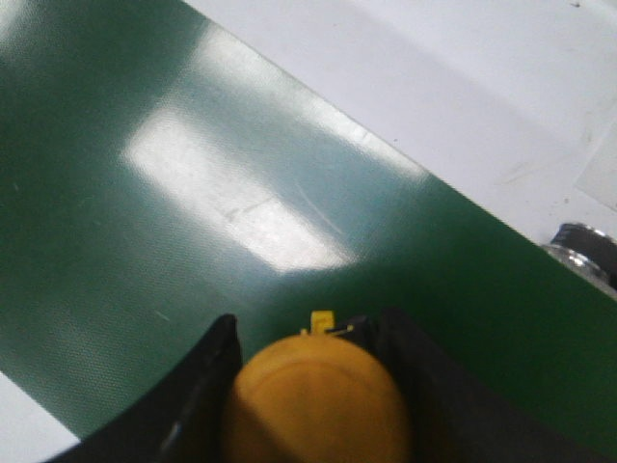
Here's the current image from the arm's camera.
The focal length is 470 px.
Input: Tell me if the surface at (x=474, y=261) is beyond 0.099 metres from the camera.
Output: Yes
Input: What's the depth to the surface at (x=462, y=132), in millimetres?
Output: 247 millimetres
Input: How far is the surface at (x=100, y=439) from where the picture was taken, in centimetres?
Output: 6.7 centimetres
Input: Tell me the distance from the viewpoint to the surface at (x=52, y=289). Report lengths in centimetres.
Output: 17.2 centimetres
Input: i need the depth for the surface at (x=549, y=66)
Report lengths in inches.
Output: 9.8 inches
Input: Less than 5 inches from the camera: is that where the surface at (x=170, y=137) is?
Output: No
